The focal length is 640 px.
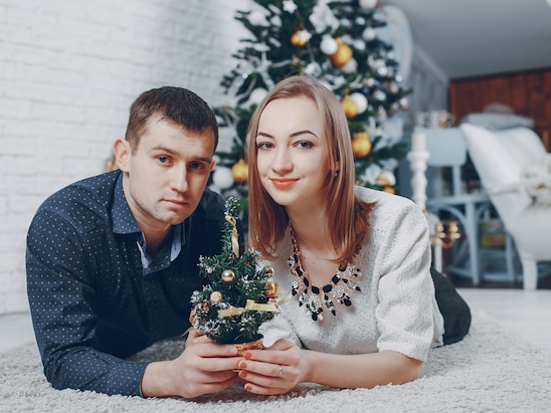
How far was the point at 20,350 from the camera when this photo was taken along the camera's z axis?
2.01 metres

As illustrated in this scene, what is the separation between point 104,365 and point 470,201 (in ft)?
11.6

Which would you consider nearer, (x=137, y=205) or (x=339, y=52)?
(x=137, y=205)

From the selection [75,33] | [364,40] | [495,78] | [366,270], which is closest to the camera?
[366,270]

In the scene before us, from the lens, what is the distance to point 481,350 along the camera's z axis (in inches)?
76.8

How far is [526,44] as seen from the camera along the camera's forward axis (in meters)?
6.08

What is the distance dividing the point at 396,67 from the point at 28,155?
250 centimetres

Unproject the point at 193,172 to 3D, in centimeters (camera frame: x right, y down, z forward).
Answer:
(-19, -8, 147)

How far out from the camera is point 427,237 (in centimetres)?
151

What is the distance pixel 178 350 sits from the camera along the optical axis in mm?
2075

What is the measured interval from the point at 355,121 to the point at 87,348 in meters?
2.23

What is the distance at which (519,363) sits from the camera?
1.72 meters

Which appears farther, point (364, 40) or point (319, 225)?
point (364, 40)

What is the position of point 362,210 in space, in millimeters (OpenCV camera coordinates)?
(203, 9, 1514)

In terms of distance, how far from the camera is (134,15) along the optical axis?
3.49 metres

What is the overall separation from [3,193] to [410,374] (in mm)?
2213

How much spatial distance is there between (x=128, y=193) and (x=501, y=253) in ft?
13.0

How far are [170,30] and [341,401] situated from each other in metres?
2.87

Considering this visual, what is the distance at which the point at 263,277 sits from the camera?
126cm

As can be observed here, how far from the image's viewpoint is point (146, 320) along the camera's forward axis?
170 centimetres

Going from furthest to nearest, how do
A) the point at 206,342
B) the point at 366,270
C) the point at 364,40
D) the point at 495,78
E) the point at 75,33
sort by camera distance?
the point at 495,78
the point at 364,40
the point at 75,33
the point at 366,270
the point at 206,342

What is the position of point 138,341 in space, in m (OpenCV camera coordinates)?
(-0.38, 0.38, 1.79)

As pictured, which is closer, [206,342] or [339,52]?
[206,342]
